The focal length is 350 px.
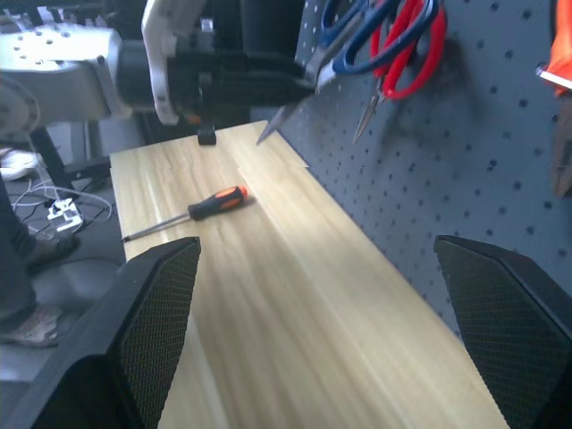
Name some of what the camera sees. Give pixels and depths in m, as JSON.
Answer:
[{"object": "slim screwdriver", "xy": [192, 210], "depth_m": 0.470}]

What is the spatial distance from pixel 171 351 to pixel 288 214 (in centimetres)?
39.8

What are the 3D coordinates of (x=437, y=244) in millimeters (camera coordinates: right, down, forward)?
(46, 9, 104)

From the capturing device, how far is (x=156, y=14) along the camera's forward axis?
0.668 feet

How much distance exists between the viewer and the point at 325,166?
49.4 cm

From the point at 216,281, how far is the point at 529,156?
1.019ft

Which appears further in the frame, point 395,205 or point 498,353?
point 395,205

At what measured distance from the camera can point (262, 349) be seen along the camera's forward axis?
0.34 meters

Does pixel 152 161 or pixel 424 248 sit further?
pixel 152 161

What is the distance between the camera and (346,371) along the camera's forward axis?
1.060 feet

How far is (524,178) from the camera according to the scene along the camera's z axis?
23.7 cm

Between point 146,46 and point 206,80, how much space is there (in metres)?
0.04

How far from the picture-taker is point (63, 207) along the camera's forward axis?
1.40 m

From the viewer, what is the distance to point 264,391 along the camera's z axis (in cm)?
31.2

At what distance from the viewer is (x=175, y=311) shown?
8.3 centimetres

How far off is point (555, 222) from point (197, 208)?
380mm

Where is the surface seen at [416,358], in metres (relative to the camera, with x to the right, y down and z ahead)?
(0.127, 0.136, 0.329)

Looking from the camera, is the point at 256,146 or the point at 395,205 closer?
the point at 395,205
